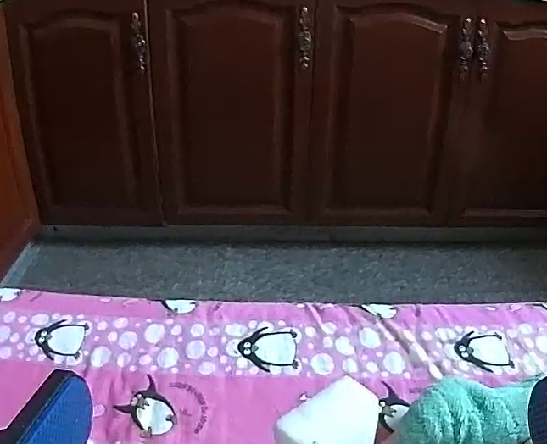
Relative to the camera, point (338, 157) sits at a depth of 1.36 m.
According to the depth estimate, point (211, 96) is 1.28 m from the camera.
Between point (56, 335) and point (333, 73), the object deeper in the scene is point (333, 73).
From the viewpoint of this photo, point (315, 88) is 1.26 m away.
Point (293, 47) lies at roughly 1.21 m from the camera.
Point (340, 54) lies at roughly 1.22 m from the camera.
